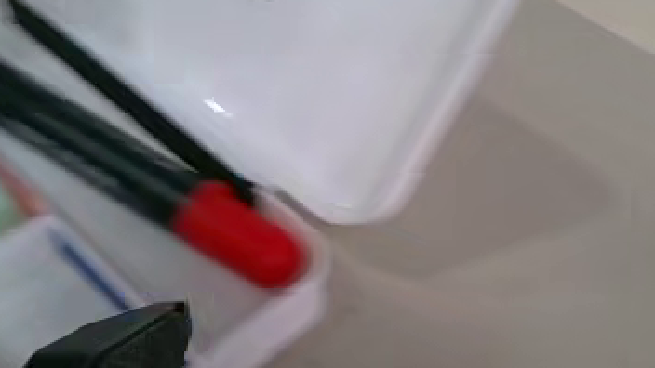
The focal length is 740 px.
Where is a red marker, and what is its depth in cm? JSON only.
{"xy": [196, 207], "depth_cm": 19.0}
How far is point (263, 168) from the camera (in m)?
0.202
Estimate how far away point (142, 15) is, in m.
0.219
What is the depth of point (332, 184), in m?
0.193
